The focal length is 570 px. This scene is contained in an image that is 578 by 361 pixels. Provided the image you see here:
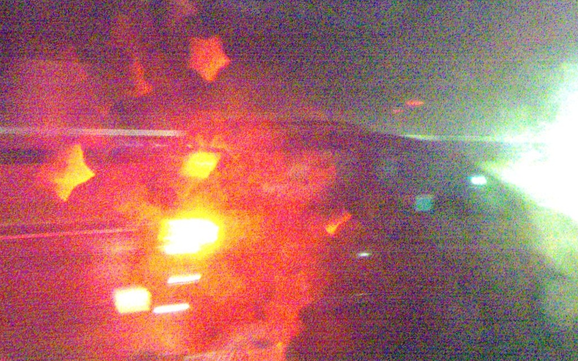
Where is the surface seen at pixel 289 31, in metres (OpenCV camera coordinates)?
(0.12, -14.41, 57.04)

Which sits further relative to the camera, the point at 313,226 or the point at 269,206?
the point at 313,226

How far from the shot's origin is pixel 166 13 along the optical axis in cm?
5240

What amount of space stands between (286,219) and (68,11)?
8662 mm

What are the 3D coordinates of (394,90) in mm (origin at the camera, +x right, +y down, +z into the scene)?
(8858, -7270, 46933)

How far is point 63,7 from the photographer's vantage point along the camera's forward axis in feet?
33.7

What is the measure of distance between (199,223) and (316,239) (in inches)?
26.9

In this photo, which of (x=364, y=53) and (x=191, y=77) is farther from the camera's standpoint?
(x=364, y=53)

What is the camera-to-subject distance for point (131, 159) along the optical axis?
10.8 ft

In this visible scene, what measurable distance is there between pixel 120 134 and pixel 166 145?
0.75ft

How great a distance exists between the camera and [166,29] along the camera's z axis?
43.3 meters

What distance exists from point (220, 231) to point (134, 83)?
3749cm

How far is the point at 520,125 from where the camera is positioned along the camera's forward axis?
4932 cm

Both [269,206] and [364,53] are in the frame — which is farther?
[364,53]

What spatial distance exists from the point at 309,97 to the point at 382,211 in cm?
3955

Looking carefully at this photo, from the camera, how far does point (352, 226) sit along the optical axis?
11.6 feet

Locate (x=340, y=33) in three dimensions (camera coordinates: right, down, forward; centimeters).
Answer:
(549, -1491, 5955)

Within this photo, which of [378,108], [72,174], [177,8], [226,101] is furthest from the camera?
[177,8]

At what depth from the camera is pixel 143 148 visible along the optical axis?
10.0ft

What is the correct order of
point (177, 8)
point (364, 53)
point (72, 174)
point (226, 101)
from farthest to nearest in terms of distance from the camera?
point (364, 53) > point (177, 8) > point (226, 101) > point (72, 174)

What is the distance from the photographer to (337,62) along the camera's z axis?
4666 centimetres

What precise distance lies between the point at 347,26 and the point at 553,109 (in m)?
22.4

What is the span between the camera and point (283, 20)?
186 ft
